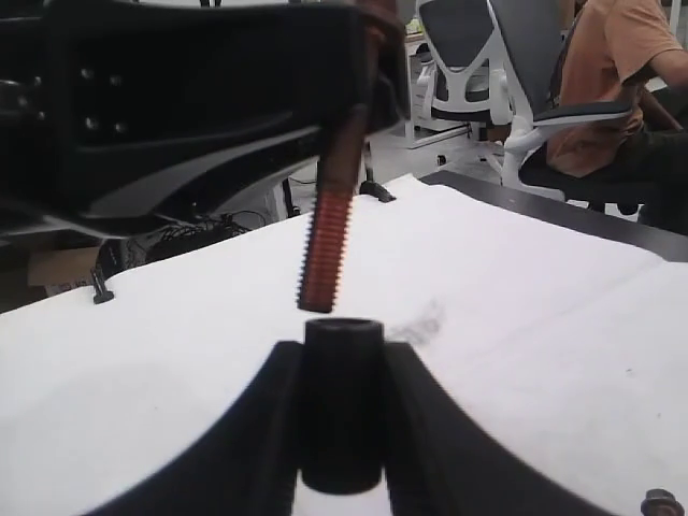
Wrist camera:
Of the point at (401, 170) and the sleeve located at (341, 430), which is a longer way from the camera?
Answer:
The point at (401, 170)
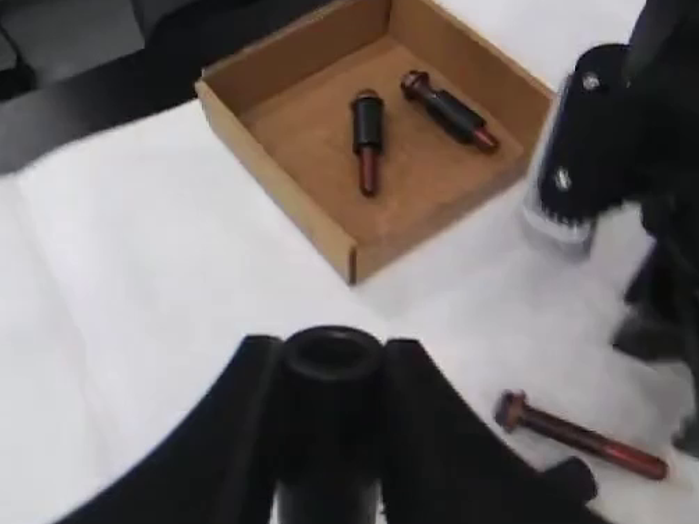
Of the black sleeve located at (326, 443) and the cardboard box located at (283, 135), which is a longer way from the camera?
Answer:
The cardboard box
